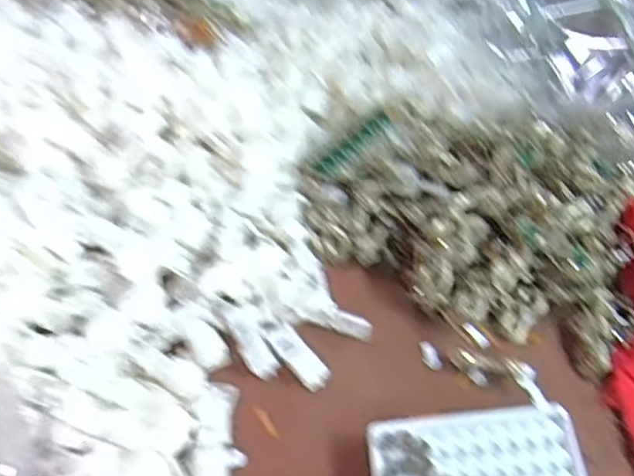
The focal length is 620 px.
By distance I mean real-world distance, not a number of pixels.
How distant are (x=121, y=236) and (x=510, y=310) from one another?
11.89 inches

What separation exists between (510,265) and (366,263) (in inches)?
4.54

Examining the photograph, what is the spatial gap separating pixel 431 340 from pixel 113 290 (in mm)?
246

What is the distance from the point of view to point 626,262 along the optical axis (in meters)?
0.459

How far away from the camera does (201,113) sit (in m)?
0.547

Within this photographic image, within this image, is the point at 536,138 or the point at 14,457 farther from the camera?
the point at 536,138

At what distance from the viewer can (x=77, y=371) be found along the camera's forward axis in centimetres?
44.1

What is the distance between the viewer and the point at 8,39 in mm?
557

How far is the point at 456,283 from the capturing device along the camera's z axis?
0.464 meters

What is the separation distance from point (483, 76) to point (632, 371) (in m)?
0.321

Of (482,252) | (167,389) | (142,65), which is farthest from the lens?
(142,65)

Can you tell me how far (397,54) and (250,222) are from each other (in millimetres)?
238

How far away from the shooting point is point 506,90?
59.1cm

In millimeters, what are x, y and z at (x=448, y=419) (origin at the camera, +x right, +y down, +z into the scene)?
(88, 120, 403)

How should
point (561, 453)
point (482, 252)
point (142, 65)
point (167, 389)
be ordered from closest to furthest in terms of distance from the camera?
point (561, 453)
point (167, 389)
point (482, 252)
point (142, 65)

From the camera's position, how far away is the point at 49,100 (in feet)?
1.815

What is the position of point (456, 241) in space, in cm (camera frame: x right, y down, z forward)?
(11.0, 0.3, 47.4)

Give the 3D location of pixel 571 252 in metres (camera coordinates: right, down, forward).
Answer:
(0.200, 0.011, 0.464)

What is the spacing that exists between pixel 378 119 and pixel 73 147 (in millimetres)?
254

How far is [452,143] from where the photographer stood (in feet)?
1.804

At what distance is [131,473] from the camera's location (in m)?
0.385

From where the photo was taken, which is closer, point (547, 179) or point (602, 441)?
point (602, 441)
